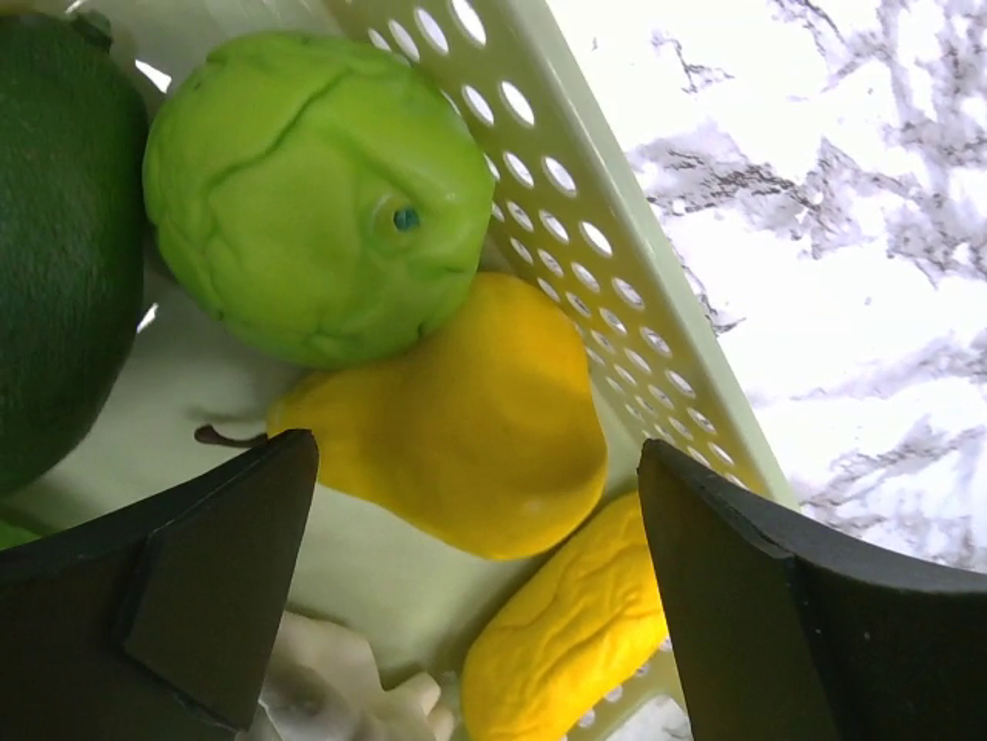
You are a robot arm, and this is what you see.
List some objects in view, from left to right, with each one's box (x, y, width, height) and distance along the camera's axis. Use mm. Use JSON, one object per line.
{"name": "dark green avocado", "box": [0, 12, 148, 484], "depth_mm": 103}
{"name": "light green plastic basket", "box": [14, 0, 780, 741], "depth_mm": 119}
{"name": "yellow pear", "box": [268, 273, 340, 287], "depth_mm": 137}
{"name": "yellow potato", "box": [461, 494, 207, 247], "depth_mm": 215}

